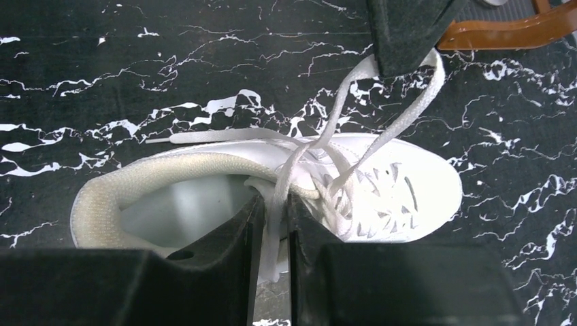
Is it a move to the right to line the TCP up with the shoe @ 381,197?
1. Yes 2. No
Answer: 1
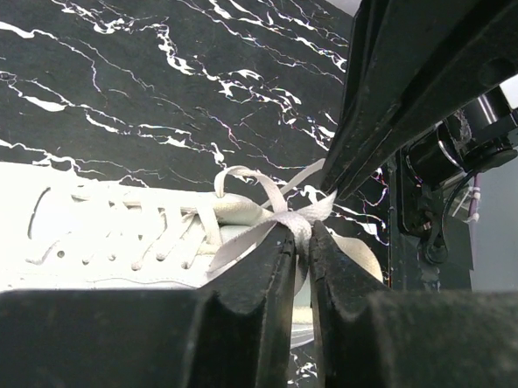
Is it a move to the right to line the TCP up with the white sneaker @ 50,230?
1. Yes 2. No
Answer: 2
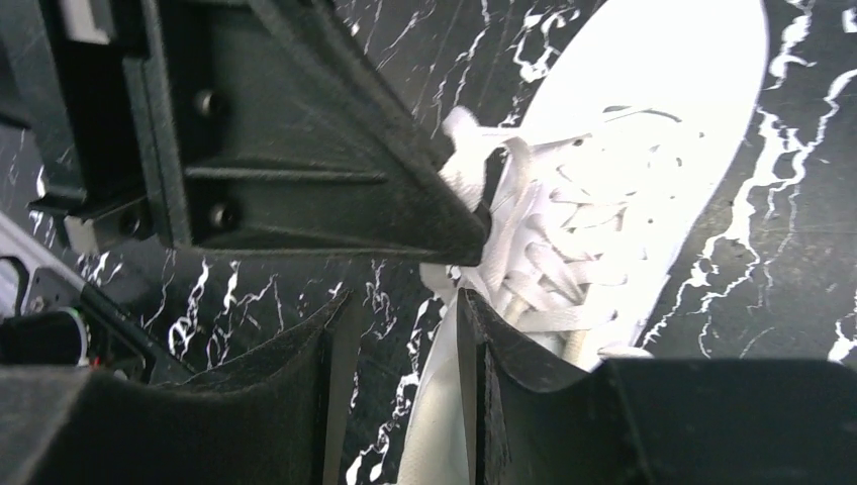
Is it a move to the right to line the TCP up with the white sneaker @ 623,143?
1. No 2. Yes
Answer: 2
